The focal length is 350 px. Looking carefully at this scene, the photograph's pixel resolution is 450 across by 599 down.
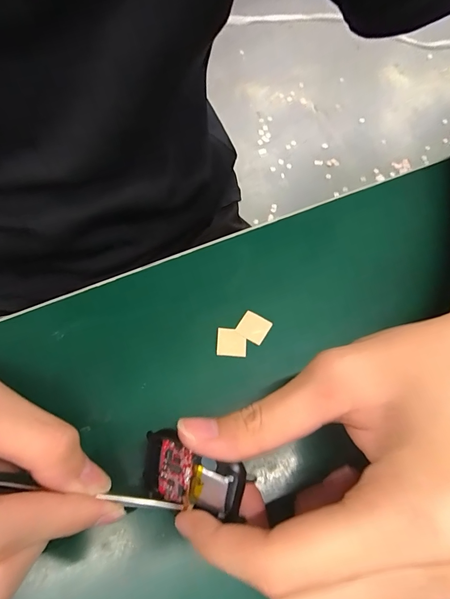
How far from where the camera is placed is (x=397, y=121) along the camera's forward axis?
1.432m

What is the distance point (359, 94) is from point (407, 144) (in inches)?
10.84

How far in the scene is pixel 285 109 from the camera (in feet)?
4.696

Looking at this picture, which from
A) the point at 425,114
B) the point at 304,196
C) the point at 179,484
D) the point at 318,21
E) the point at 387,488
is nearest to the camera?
the point at 387,488

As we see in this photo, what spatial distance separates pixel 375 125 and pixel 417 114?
0.154 meters

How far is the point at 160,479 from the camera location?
0.142m

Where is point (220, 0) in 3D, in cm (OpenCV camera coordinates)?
(-0.6, -17.9, 24.9)

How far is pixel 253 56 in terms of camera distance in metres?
1.513

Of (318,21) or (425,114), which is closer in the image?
(425,114)

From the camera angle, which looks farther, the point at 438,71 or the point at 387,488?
the point at 438,71

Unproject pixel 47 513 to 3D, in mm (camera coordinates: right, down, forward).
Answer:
(-63, 76, 108)

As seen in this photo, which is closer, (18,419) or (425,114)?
(18,419)

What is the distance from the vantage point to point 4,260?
13.95 inches

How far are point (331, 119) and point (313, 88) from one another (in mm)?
159

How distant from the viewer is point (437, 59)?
5.075 feet

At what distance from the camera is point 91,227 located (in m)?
0.371

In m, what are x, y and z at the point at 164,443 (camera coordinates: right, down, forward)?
(-0.026, 0.064, 0.140)

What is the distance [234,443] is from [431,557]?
6.5 centimetres

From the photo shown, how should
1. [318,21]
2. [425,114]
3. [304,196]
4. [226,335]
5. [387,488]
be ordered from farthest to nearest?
[318,21]
[425,114]
[304,196]
[226,335]
[387,488]

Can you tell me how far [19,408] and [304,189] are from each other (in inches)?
49.14

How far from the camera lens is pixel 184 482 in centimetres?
13.8

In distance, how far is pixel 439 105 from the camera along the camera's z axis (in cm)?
142.3

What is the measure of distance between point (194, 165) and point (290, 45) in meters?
1.479
